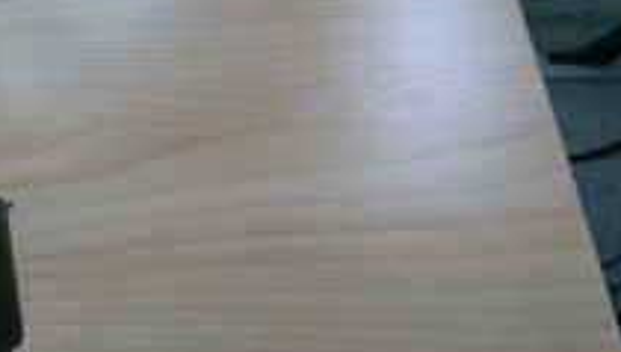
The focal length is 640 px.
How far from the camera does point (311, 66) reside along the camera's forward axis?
227mm

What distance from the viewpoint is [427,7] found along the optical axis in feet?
0.829

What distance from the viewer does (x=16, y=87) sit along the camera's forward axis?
22.8 centimetres

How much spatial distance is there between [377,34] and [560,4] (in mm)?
1449

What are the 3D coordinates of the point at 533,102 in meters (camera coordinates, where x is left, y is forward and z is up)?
(-0.070, 0.206, 0.023)

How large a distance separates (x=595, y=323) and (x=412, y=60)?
11.3cm

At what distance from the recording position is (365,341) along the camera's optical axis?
0.475 ft

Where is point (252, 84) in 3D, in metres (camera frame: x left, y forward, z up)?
(0.020, 0.221, 0.032)

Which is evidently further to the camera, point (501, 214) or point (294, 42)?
point (294, 42)

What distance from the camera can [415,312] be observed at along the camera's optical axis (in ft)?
0.492

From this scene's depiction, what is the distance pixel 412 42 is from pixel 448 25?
0.018 m

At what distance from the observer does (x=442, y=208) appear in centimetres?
17.4

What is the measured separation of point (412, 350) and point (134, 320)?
65 millimetres

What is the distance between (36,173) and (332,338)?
0.107 meters

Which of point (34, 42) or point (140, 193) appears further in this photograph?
point (34, 42)

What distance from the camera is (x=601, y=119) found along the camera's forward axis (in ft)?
4.107

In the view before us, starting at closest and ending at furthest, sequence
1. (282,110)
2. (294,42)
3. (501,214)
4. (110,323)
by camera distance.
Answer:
1. (110,323)
2. (501,214)
3. (282,110)
4. (294,42)

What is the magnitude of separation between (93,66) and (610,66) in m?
1.352

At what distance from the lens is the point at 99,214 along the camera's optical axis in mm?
178

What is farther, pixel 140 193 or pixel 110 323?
pixel 140 193

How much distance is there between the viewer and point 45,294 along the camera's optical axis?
0.158m

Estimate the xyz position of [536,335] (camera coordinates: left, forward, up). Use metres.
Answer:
(-0.050, 0.145, -0.036)

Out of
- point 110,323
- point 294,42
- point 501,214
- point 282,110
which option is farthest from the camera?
point 294,42
